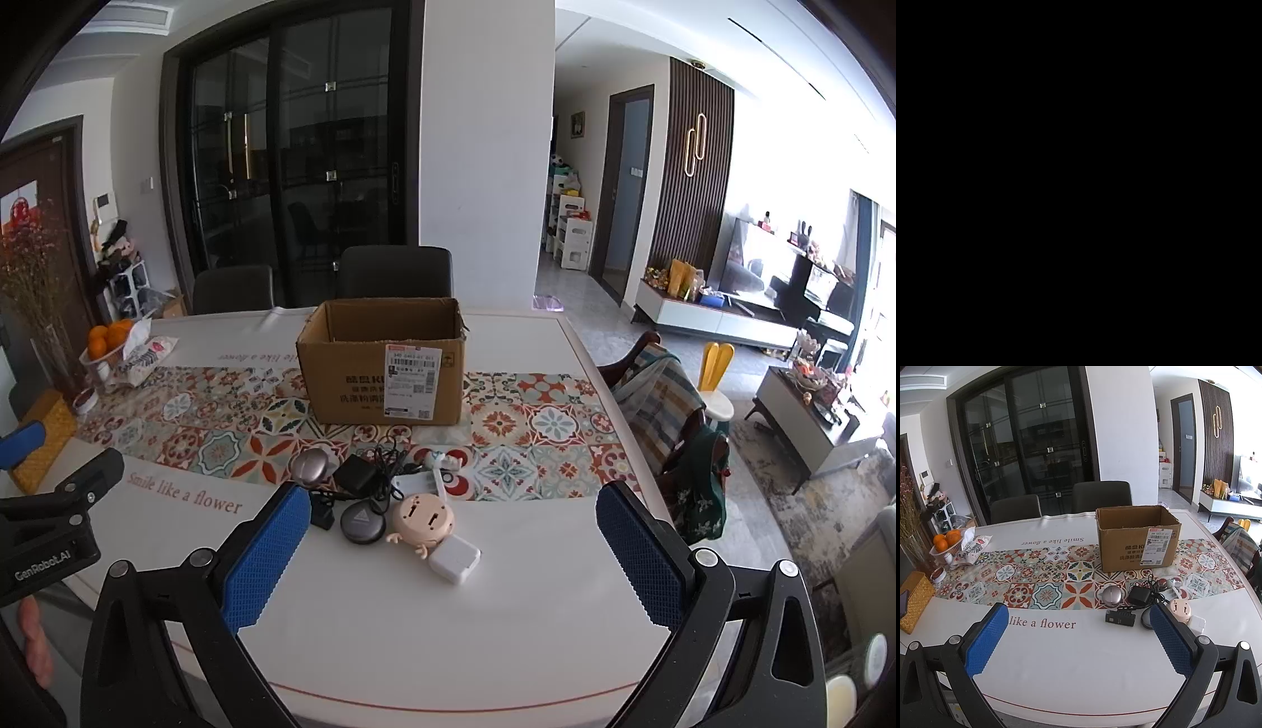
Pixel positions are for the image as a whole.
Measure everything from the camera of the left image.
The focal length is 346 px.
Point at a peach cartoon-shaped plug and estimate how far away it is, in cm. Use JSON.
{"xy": [424, 519], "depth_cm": 36.3}
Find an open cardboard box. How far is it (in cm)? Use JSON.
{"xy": [387, 370], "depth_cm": 45.9}
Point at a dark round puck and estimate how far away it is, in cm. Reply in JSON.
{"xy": [362, 523], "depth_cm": 36.1}
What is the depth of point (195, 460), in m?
0.437
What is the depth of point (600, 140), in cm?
275.5
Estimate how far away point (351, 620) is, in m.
0.288
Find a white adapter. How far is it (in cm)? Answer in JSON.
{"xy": [455, 560], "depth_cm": 32.9}
